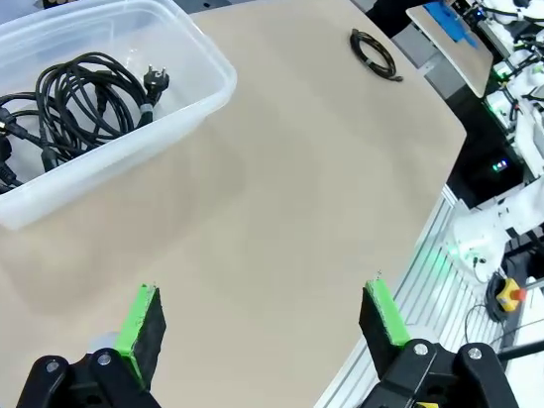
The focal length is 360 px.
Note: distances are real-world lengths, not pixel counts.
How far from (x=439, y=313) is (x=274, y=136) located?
0.61 m

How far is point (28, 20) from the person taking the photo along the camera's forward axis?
0.987 ft

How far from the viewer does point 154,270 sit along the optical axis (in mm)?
386

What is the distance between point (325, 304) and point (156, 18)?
1.502ft

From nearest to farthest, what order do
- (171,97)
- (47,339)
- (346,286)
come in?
(47,339), (171,97), (346,286)

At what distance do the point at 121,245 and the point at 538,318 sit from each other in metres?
1.36

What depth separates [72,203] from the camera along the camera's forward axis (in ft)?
1.20

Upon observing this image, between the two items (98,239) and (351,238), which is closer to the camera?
(98,239)

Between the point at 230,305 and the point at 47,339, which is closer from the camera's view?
the point at 47,339

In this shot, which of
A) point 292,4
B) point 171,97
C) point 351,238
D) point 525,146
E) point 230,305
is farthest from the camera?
point 525,146

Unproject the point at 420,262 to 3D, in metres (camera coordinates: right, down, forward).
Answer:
(0.374, 0.149, 0.843)

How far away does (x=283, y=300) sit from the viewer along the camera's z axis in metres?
0.45

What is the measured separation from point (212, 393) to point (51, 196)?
10.62 inches

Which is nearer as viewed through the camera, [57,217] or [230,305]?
[57,217]

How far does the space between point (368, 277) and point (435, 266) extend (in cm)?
43.6

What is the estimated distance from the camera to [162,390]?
0.33m

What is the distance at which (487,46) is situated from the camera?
8.468 ft

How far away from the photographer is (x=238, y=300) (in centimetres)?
42.2

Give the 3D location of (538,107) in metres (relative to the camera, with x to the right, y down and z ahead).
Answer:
(2.255, -0.799, 2.352)

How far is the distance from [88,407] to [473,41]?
9.336ft

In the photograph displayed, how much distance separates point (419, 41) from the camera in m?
3.44

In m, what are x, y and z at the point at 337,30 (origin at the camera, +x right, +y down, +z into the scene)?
(0.169, -0.443, 0.832)

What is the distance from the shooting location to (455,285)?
88.2 cm
